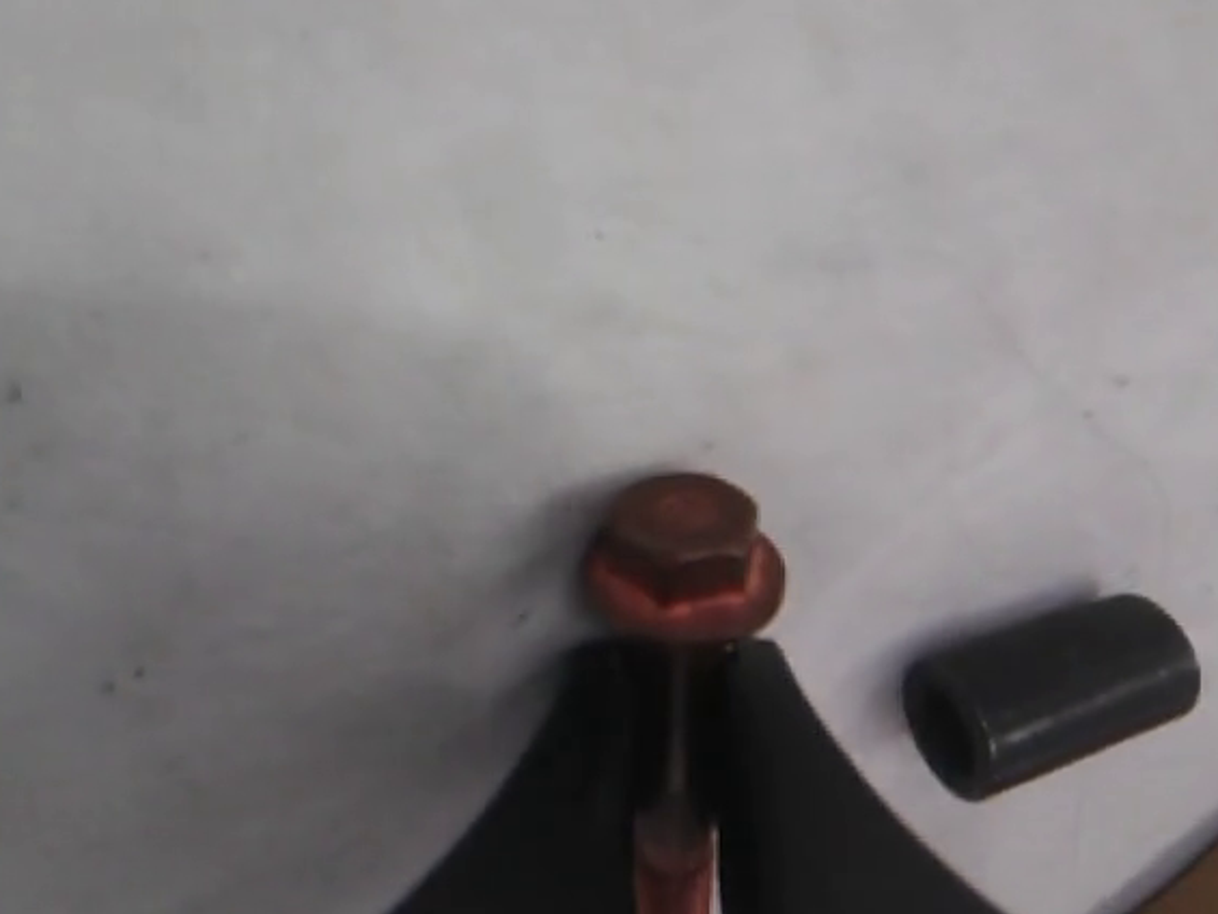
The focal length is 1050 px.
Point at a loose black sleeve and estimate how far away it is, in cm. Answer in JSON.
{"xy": [1055, 693], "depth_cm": 14.0}
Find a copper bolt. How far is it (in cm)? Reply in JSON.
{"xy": [680, 555], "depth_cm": 10.1}
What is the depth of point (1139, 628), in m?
0.146
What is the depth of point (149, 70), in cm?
8.2
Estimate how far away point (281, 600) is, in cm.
10.7
